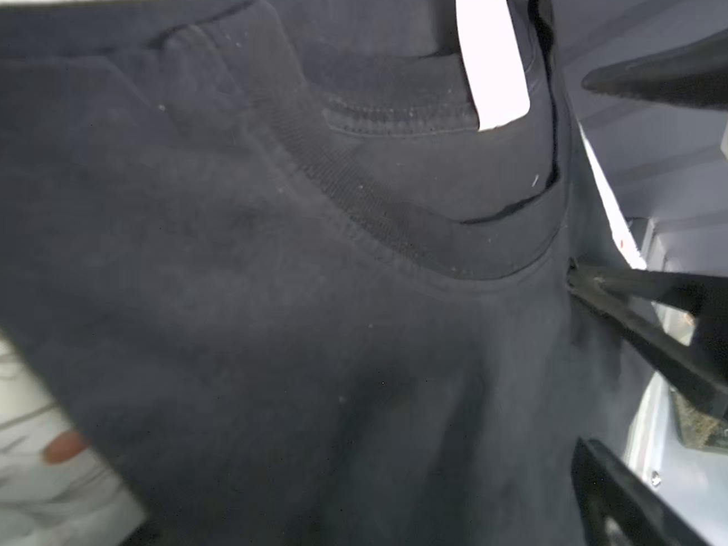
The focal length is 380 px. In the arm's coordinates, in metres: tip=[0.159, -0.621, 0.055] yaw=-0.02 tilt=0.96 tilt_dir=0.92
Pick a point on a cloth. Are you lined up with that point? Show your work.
Cloth: pixel (329, 362)
Spot straight below the gripper: (395, 462)
Offset right in the image ≈ -0.021 m
Offset up in the image ≈ 0.024 m
Image right, in the arm's axes = (cos(yaw), sin(yaw)) = (cos(-0.02), sin(-0.02)) = (1.000, -0.020)
Image up, in the arm's axes = (-sin(yaw), cos(yaw)) = (0.020, 1.000)
Move = offset right * image right + offset up * image up = -0.021 * (1.000, -0.020) + 0.024 * (0.020, 1.000) = (-0.021, 0.024) m
Goal = tip + move = (0.159, -0.621) + (-0.021, 0.024) = (0.138, -0.597) m
Distance to move = sqrt((-0.021)^2 + 0.024^2) = 0.032 m
Lined up (within 0.02 m)? 0.032 >= 0.02, so no
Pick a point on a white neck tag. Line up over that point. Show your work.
White neck tag: pixel (489, 53)
Spot straight below the gripper: (395, 462)
Offset right in the image ≈ 0.034 m
Offset up in the image ≈ 0.129 m
Image right, in the arm's axes = (cos(yaw), sin(yaw)) = (cos(-0.02), sin(-0.02)) = (1.000, -0.020)
Image up, in the arm's axes = (-sin(yaw), cos(yaw)) = (0.020, 1.000)
Move = offset right * image right + offset up * image up = 0.034 * (1.000, -0.020) + 0.129 * (0.020, 1.000) = (0.037, 0.128) m
Goal = tip + move = (0.159, -0.621) + (0.037, 0.128) = (0.196, -0.493) m
Distance to move = sqrt(0.037^2 + 0.128^2) = 0.133 m
Lined up already (within 0.02 m)? 0.133 >= 0.02, so no
